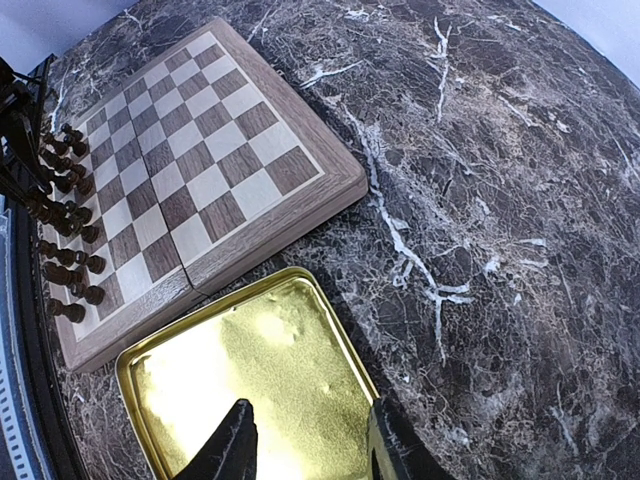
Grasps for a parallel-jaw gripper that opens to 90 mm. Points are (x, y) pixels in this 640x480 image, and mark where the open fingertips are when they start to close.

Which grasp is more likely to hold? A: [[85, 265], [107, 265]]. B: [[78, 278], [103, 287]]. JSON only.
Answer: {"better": "A", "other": "slips"}

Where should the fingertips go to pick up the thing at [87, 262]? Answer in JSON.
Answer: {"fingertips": [[84, 269], [108, 260]]}

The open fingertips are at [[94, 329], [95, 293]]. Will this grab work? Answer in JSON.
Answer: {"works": false, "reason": "misses"}

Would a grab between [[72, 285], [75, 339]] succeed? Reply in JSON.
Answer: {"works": false, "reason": "blocked"}

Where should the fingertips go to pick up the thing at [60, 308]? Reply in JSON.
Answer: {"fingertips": [[58, 325], [89, 296]]}

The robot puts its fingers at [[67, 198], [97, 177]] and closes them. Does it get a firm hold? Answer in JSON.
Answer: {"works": false, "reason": "blocked"}

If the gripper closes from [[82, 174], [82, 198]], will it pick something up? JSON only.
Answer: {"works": true}

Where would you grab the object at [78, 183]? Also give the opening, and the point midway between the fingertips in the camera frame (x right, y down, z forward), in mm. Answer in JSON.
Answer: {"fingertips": [[79, 195], [85, 175]], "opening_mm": 23, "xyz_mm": [-223, -54, 281]}

